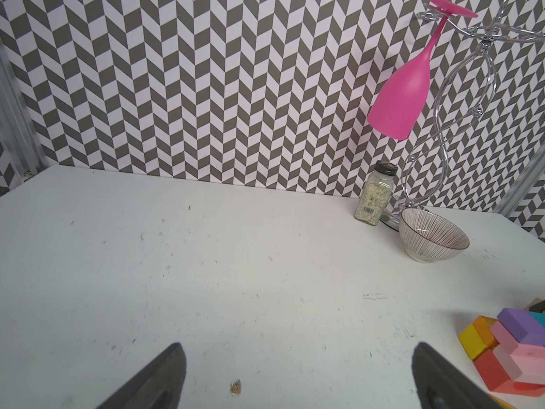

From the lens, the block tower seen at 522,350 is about 195 millimeters away.
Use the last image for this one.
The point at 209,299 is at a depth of 265 millimeters.
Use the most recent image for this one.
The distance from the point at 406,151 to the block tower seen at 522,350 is 460 millimeters.
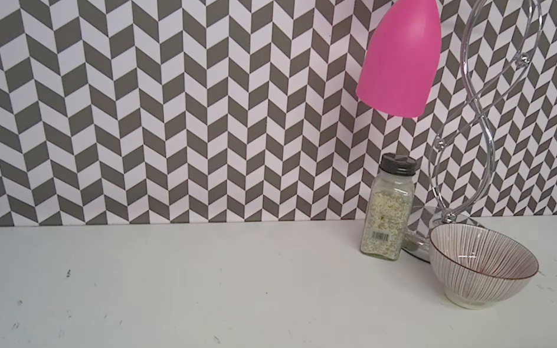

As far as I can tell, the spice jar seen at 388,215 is 462 millimeters from the camera.
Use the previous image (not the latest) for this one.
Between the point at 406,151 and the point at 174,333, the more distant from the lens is the point at 406,151.
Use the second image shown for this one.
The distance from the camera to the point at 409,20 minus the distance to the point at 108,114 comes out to -73 millimeters.
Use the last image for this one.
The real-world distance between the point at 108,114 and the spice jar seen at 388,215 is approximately 343 millimeters.
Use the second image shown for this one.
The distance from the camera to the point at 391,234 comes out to 467 millimeters.
